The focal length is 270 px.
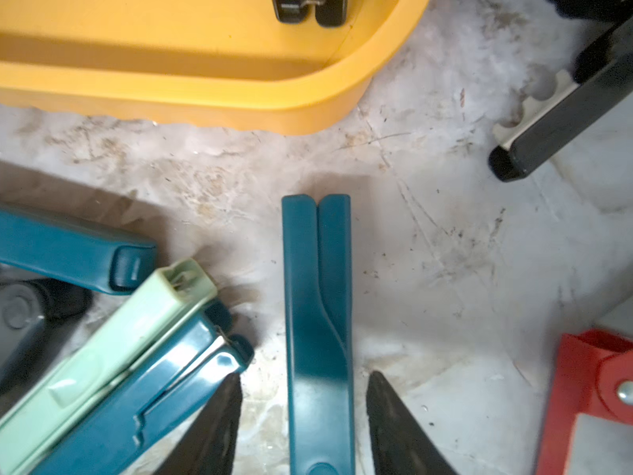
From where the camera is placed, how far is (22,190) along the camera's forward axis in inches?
6.39

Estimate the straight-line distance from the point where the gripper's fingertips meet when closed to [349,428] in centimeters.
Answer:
4.7

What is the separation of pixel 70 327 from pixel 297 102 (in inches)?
7.25

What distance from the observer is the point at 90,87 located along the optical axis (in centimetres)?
8.5

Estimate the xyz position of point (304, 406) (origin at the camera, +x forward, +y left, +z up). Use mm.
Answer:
(124, 6, -73)

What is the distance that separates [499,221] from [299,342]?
12.2 centimetres

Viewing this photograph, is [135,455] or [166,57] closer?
[135,455]

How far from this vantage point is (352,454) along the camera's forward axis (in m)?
0.124

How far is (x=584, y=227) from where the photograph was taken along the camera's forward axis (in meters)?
0.147

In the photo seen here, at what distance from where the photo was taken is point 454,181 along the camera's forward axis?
0.150 m

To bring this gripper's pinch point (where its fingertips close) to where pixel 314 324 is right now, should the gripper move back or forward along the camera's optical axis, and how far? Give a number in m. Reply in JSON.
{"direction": "forward", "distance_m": 0.030}

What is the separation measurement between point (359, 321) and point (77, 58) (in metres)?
0.224

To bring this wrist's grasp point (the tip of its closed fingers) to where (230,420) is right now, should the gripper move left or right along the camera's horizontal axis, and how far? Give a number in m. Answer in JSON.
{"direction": "left", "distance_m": 0.023}

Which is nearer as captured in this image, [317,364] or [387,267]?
[317,364]

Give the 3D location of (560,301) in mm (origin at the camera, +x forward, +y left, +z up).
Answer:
(147, -129, -32)

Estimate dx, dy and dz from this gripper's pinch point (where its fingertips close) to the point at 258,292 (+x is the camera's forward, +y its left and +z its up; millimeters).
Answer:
(60, 31, 20)

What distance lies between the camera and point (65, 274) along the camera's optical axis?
128mm

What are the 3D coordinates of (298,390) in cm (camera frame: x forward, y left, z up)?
(12.4, 0.9, -6.7)

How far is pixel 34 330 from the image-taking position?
13.3 centimetres

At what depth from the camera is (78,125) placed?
6.32 inches

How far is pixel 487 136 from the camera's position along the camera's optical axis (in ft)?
0.488

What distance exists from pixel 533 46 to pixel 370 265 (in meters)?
0.140

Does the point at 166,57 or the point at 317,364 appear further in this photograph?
the point at 166,57

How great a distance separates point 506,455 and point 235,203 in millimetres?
198

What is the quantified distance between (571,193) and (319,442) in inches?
6.89
